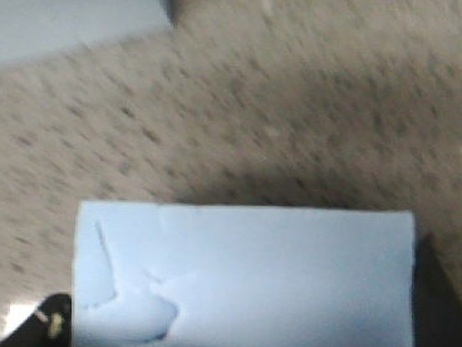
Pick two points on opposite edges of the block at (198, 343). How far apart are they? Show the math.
True span: about 5.7 cm
Opposite edges: (73, 342), (412, 345)
Span in pixels = sqrt((412 - 73)^2 + (345 - 342)^2) = 339 px
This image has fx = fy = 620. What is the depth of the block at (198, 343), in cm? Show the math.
Depth = focal length * true span / span in pixels = 620 * 5.7 / 339 = 10.4 cm
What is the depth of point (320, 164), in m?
0.19
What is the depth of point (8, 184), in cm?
19.7
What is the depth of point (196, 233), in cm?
11.1
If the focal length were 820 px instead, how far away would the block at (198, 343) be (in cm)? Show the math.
Depth = focal length * true span / span in pixels = 820 * 5.7 / 339 = 13.8 cm
